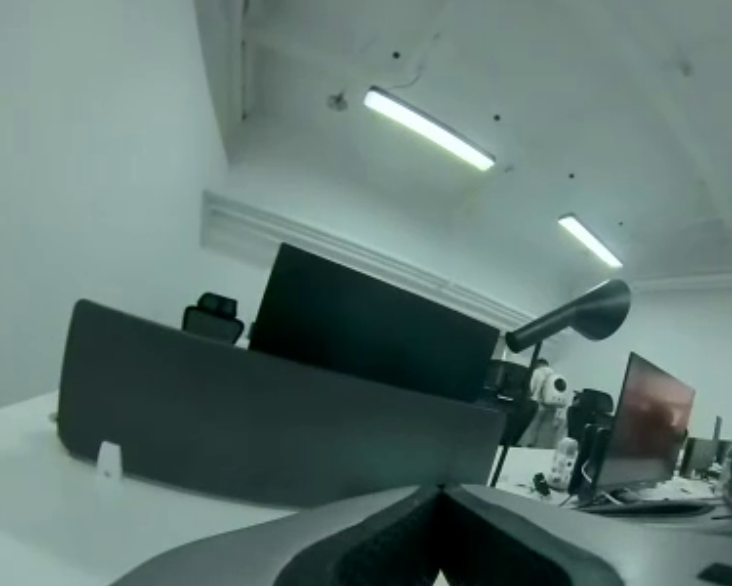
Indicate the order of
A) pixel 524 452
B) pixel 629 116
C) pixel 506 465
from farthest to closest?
1. pixel 629 116
2. pixel 524 452
3. pixel 506 465

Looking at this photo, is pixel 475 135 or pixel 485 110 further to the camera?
pixel 475 135

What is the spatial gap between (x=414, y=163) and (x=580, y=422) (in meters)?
3.294

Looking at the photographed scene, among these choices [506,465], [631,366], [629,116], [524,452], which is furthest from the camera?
[629,116]

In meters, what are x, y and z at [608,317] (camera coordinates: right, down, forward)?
(0.480, 0.035, 0.463)

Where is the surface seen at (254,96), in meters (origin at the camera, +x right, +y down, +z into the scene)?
(-1.362, -2.278, 3.230)

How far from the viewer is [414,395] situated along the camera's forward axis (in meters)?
0.497

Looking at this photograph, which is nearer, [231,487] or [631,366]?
[231,487]

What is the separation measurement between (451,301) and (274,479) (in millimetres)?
3333

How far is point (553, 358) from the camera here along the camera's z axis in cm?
391.6

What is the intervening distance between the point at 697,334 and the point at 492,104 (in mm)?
3523

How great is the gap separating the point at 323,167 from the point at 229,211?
45.24 inches

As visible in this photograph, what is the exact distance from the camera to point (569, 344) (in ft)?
12.322

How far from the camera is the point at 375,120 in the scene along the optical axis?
3.073m

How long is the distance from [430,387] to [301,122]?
367.8 centimetres

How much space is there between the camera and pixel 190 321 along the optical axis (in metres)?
2.387

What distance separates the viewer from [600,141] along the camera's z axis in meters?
2.122

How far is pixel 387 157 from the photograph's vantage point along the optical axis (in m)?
3.563

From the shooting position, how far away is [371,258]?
332.2cm

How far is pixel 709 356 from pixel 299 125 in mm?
5574

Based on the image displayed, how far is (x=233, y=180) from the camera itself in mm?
3259

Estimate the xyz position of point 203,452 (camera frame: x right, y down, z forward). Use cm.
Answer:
(-26.4, 23.4, 41.0)

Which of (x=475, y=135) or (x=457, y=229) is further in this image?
(x=457, y=229)
